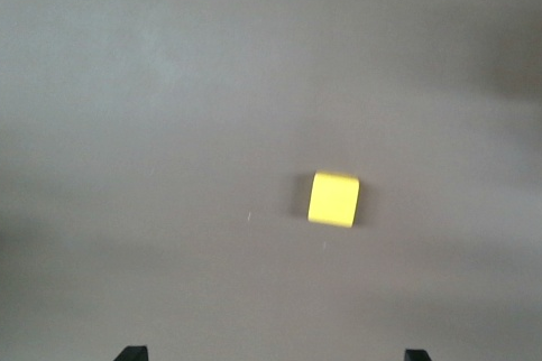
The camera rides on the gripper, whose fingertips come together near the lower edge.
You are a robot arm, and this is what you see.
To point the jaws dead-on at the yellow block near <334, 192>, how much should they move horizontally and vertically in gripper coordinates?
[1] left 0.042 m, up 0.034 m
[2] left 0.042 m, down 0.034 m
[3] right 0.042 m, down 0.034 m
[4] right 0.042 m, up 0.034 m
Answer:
4
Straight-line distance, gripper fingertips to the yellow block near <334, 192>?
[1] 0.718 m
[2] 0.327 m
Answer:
2
